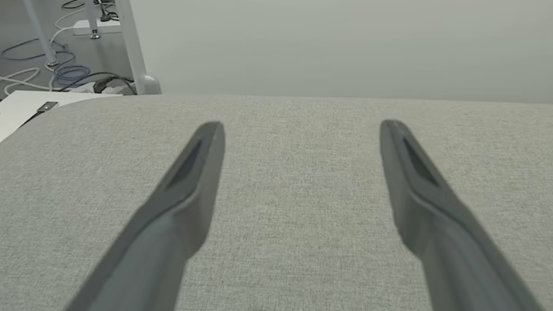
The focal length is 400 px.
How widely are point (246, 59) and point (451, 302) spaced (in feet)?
2.233

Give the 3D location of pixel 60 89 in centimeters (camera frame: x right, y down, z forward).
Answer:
(-68.9, -21.2, 125.3)

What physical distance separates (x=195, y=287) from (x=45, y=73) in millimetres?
1368

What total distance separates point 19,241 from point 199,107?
219mm

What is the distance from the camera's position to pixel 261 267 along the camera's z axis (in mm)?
282

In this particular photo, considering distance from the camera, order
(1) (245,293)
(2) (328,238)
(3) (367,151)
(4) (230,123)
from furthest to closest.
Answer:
(4) (230,123) → (3) (367,151) → (2) (328,238) → (1) (245,293)

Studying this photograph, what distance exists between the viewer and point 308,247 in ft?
0.963

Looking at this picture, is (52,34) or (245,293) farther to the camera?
(52,34)

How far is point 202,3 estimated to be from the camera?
2.148ft

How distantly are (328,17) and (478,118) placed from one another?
311 mm

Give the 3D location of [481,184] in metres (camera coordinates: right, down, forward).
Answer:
(0.172, 0.024, 0.332)

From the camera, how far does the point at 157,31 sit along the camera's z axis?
27.80 inches

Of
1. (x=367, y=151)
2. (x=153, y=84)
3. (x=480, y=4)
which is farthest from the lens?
(x=153, y=84)

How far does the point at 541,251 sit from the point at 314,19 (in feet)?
1.581

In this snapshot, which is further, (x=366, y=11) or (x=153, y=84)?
(x=153, y=84)

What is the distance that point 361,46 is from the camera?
65.9 centimetres

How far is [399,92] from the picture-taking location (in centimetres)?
70.5

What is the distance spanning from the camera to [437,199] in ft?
0.260

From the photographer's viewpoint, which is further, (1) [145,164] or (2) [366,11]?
(2) [366,11]

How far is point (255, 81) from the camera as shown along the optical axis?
740 millimetres

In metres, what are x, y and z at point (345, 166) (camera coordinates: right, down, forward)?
(0.061, 0.009, 0.357)

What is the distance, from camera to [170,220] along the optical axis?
0.248 ft

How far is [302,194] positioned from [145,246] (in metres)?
0.266
